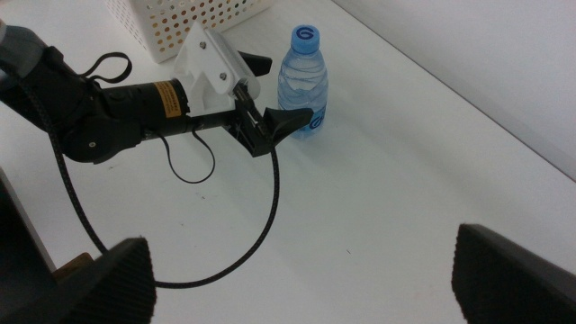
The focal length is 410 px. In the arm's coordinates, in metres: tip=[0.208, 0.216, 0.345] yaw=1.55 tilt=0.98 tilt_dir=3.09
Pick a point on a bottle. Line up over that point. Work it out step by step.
Bottle: pixel (303, 82)
Where the gripper would land: below the image
Gap right in the image ~ 0.021 m
Gap up in the image ~ 0.323 m
Image right, in the arm's axes = (cos(yaw), sin(yaw)) = (cos(1.55), sin(1.55)) = (0.021, 1.000)
Image up, in the arm's axes = (-sin(yaw), cos(yaw)) = (-1.000, 0.021)
Move = gap right * image right + gap up * image up = 0.021 * (0.021, 1.000) + 0.323 * (-1.000, 0.021) = (-0.323, 0.028) m
Target = tip + move = (0.208, 0.216) + (-0.323, 0.028) = (-0.115, 0.244) m
Length of the move = sqrt((-0.323)**2 + 0.028**2) = 0.324 m
Already lined up (within 0.02 m)? 0.324 >= 0.02, so no
